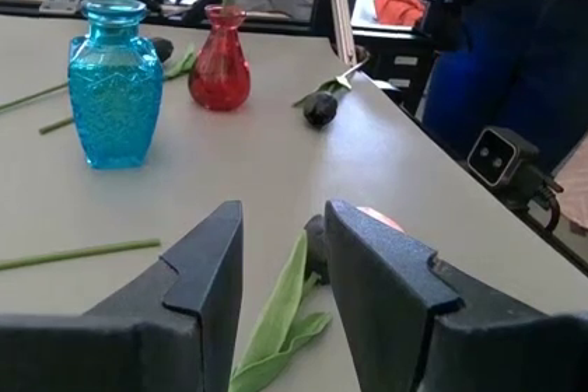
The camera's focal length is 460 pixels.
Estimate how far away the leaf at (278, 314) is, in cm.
25.1
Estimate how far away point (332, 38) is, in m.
0.79
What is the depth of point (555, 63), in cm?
83.3
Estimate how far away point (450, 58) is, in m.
0.94
